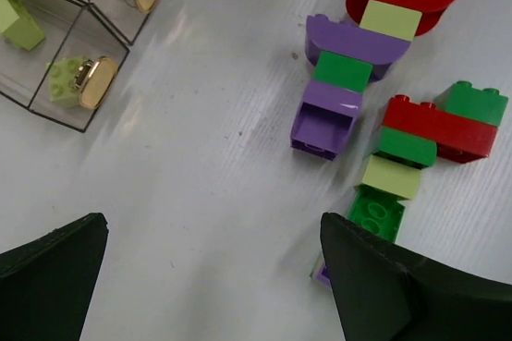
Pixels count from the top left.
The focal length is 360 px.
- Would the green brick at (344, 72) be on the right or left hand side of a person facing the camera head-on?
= left
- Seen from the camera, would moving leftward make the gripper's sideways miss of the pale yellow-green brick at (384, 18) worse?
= yes
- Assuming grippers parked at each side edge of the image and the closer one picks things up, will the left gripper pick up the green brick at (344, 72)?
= no
